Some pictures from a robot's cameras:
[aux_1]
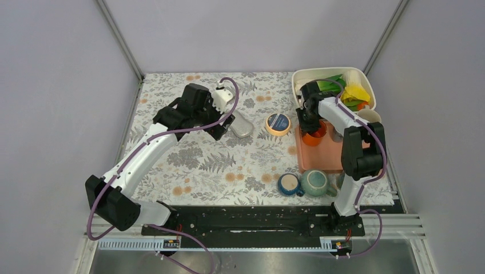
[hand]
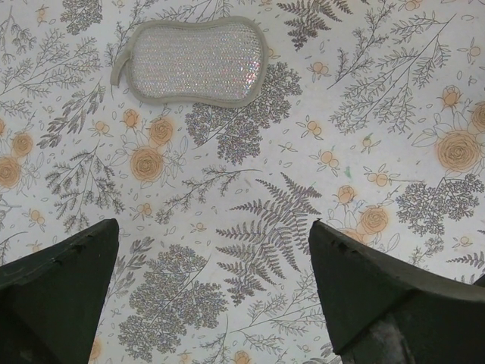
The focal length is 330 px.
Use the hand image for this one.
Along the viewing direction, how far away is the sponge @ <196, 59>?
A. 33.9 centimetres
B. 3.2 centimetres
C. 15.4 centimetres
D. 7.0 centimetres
A.
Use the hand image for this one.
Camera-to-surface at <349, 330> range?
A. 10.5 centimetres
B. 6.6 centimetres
A.
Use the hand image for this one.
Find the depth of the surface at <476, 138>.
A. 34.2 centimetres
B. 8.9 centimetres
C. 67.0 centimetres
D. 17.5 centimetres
A.
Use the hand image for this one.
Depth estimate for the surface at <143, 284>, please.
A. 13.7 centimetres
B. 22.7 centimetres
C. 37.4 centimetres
C.
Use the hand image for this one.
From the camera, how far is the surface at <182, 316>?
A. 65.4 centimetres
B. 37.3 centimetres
B.
